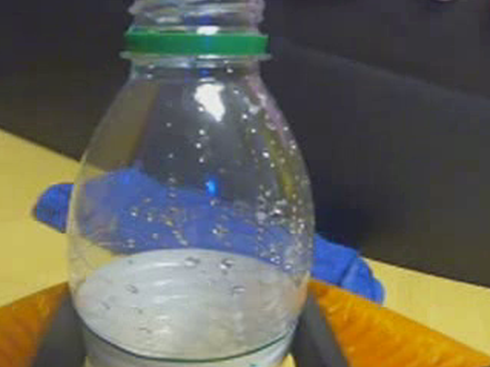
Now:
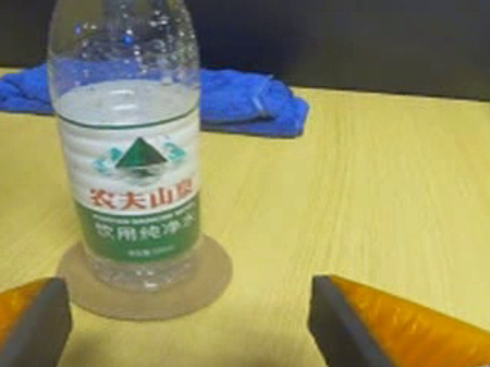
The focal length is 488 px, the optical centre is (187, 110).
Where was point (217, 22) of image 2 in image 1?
[317, 167]
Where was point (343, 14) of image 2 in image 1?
[455, 191]
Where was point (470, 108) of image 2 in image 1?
out of view
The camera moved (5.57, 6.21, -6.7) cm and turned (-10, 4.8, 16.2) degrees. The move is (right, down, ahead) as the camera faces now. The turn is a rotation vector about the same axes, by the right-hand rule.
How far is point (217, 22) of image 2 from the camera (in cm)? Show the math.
Match in image 1: (317, 167)
Lens distortion: too large to triangulate
Depth: about 54.3 cm
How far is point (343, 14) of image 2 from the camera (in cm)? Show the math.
Match in image 1: (455, 191)
Lens distortion: too large to triangulate
Depth: about 50.1 cm
